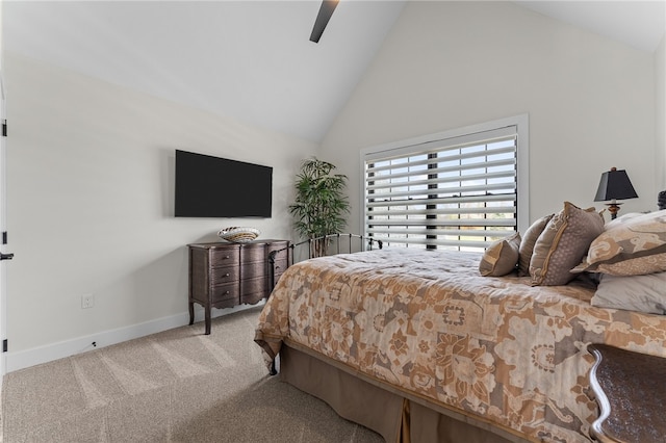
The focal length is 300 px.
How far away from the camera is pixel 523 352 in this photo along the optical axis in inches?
44.2

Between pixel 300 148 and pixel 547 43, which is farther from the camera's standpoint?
pixel 300 148

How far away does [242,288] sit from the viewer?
3312 mm

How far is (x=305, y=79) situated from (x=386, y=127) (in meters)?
1.23

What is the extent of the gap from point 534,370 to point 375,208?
3.36 meters

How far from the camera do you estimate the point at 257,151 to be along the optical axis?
13.1ft

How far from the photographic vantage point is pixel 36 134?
7.91 ft

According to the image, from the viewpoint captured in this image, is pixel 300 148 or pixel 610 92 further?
pixel 300 148

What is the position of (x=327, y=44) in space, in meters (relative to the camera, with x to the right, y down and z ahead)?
(-0.07, -2.14, 3.68)

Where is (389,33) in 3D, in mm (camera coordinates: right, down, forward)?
(753, -2493, 4047)

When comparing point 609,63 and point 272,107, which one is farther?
point 272,107

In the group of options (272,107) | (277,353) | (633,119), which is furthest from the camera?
(272,107)

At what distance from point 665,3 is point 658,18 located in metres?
0.19

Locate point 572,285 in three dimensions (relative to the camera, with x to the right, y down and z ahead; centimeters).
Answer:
(103, 28, 131)

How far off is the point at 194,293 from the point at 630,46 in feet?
15.0

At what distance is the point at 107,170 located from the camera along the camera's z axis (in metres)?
2.79

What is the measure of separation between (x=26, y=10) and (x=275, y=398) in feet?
10.6

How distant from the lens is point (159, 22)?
263 cm

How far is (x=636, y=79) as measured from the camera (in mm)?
2484

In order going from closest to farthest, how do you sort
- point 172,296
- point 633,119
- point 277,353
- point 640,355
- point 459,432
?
point 640,355 → point 459,432 → point 277,353 → point 633,119 → point 172,296

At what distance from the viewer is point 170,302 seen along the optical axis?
3.21 m

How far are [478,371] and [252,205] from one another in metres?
3.20

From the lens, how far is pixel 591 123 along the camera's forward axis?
268 centimetres
